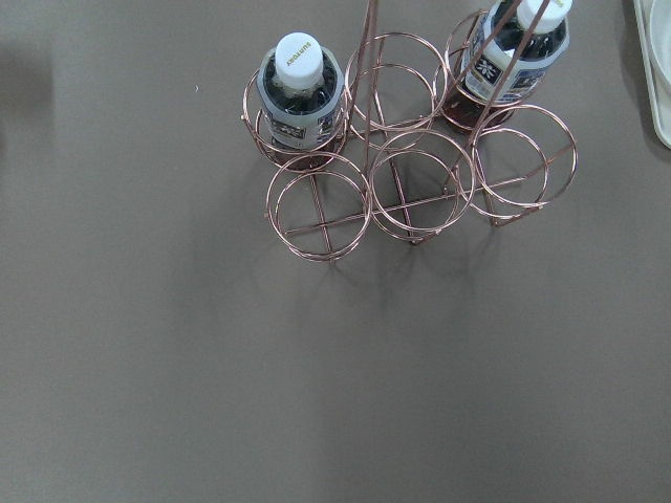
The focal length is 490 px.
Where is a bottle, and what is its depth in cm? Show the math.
Pixel: (299, 81)
Endpoints: (261, 100), (343, 82)
Size in the image = sqrt((343 - 261)**2 + (100 - 82)**2) = 84 px
Physical size ~ 5.8 cm
Depth = focal length * physical size / size in the image = 490 * 5.8 / 84 = 33.8 cm
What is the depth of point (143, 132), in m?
0.51
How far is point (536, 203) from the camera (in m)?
0.51
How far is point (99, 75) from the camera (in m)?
0.52
